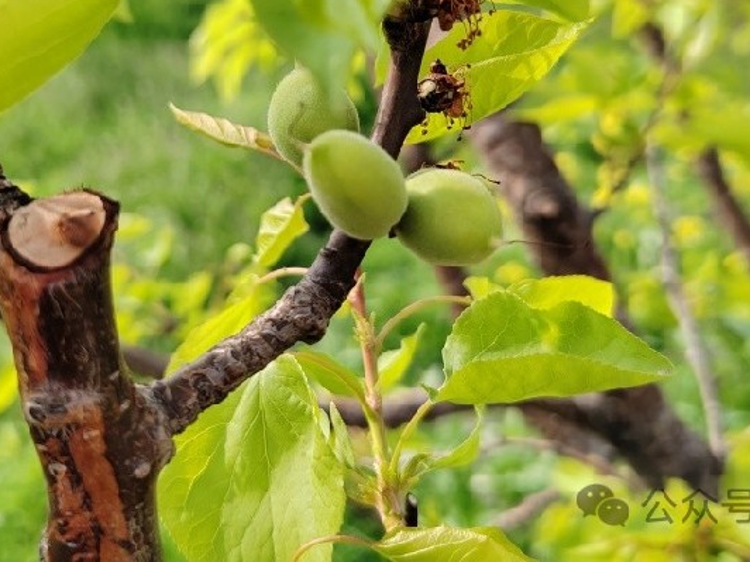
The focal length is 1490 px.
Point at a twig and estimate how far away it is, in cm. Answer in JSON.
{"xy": [684, 306], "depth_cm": 70.5}
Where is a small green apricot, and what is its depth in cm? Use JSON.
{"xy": [355, 183], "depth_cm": 29.2}
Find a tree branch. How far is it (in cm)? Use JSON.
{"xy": [339, 247], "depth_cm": 32.8}
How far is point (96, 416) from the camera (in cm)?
29.4
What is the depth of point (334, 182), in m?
0.29
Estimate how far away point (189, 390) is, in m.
0.31
